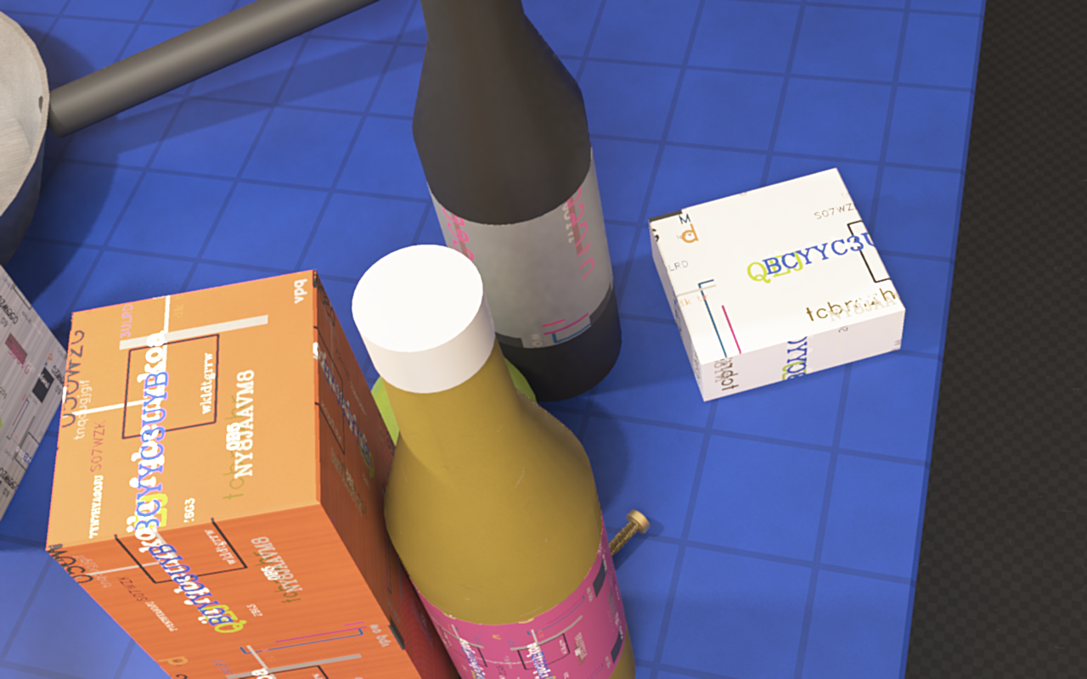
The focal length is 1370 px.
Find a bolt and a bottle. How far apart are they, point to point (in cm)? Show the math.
Bolt: at (629, 530), depth ≈ 51.8 cm
Bottle: at (487, 485), depth ≈ 34.8 cm
Difference across the image ≈ 5.9 cm
Depth difference = 51.8 - 34.8 = 17.0 cm
Total distance = sqrt(difference across the image^2 + depth difference^2) = sqrt(5.9^2 + 17.0^2) = 18.0 cm
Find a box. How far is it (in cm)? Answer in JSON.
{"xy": [235, 489], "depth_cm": 32.3}
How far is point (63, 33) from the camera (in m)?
0.74
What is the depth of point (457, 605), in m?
0.38
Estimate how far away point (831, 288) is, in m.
0.54
